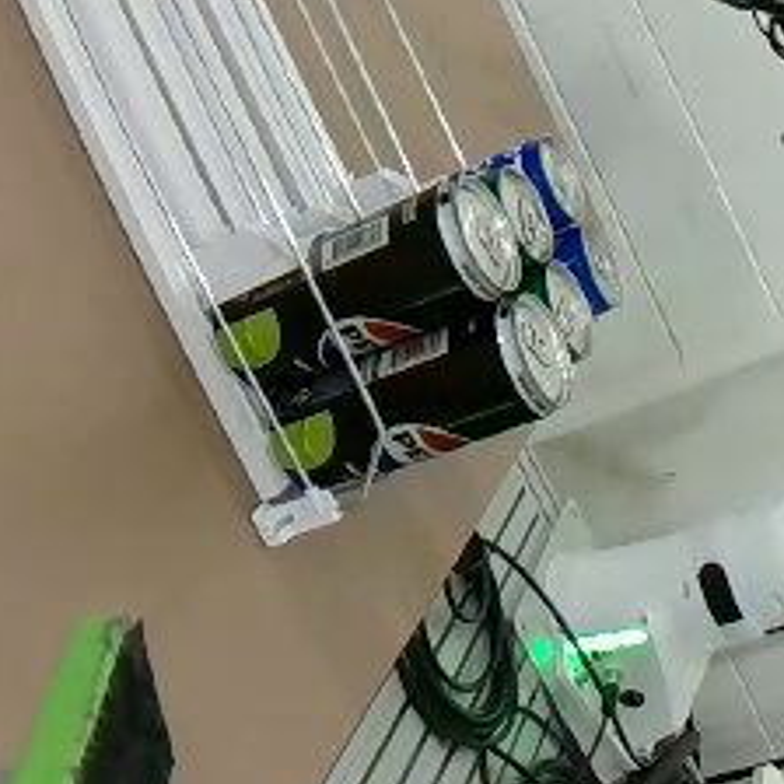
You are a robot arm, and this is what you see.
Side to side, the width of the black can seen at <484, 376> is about 5.0 cm.
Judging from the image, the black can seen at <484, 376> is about 14.0 cm long.
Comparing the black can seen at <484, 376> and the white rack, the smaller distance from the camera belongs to the black can.
